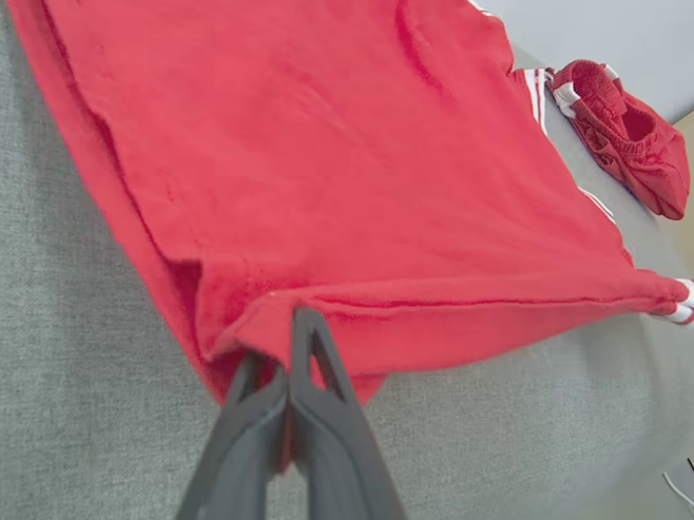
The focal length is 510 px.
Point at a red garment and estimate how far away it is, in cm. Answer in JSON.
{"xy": [636, 145], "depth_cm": 46.0}
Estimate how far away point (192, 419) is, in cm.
15.1
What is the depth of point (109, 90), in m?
0.166
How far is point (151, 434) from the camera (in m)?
0.143
